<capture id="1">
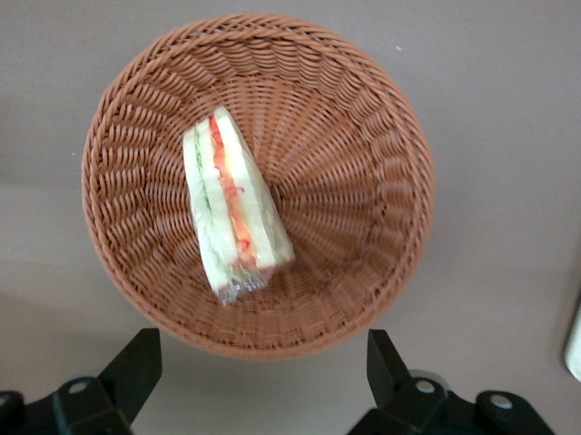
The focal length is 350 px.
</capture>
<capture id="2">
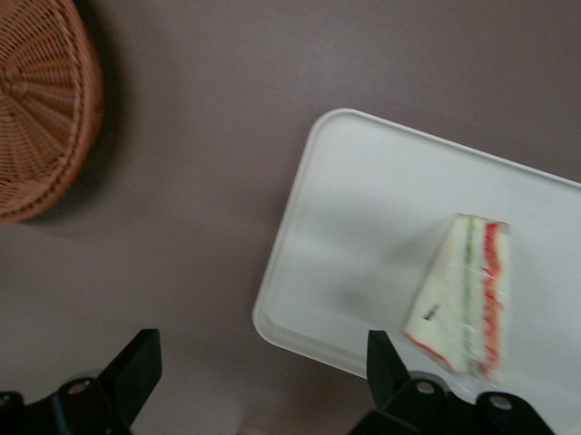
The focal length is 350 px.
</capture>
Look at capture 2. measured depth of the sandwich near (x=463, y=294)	31.3 centimetres
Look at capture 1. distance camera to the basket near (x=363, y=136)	31.8 centimetres
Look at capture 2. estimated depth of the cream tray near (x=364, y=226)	35.9 centimetres
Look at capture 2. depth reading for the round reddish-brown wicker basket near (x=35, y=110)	37.4 centimetres
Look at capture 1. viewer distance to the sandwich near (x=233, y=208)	24.5 centimetres
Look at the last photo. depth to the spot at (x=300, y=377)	41.6 centimetres
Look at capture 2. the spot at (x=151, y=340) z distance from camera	13.9 centimetres
